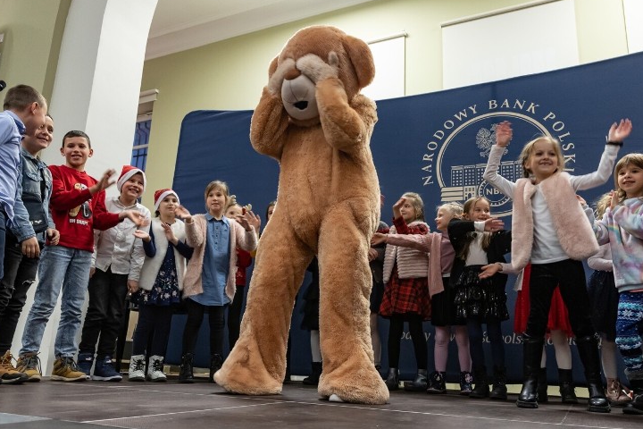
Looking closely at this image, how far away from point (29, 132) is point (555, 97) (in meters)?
3.32

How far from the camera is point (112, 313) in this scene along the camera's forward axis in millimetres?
3296

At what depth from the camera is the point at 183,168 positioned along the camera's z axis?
5.00 meters

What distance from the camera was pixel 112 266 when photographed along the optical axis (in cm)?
332

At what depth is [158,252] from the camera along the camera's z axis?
3639 millimetres

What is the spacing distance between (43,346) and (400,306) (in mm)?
2389

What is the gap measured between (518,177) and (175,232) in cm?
245

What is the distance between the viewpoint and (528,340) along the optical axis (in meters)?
2.38

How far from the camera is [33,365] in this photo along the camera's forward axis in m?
2.76

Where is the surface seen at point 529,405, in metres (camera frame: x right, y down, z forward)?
(0.90, 0.83, 2.31)

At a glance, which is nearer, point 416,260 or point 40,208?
point 40,208

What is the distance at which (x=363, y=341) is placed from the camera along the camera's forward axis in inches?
82.1

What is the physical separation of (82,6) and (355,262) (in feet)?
11.2

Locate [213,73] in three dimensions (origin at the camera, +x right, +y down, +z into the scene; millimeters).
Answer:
(-1397, -1827, 7068)

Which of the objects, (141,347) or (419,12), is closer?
(141,347)

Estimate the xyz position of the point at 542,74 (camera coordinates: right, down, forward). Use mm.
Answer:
(1601, -1011, 3911)

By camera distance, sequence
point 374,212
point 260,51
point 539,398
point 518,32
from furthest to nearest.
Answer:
point 260,51
point 518,32
point 539,398
point 374,212

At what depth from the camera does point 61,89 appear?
409 centimetres

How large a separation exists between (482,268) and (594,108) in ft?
4.91

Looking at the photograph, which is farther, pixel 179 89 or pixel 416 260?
pixel 179 89

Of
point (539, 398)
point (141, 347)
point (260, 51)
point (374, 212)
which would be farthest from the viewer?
point (260, 51)

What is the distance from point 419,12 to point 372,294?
348 centimetres

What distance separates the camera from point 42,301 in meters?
2.86
